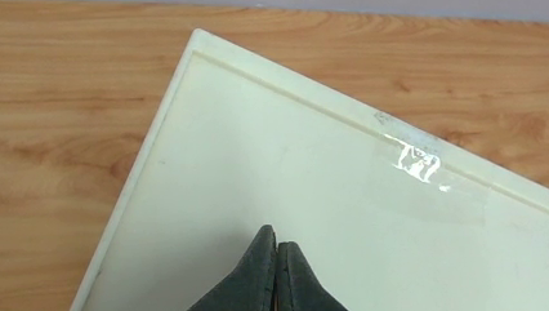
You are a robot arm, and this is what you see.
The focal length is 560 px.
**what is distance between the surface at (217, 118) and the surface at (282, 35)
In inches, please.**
I get 14.5in.

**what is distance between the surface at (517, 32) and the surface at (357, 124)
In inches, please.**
I get 21.9in.

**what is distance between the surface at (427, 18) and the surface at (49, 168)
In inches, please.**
I get 16.4in.

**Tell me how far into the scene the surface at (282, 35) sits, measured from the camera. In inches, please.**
It's 20.3in away.

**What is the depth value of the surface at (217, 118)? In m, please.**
Around 0.160m.

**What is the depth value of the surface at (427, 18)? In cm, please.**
Close to 60.1cm.

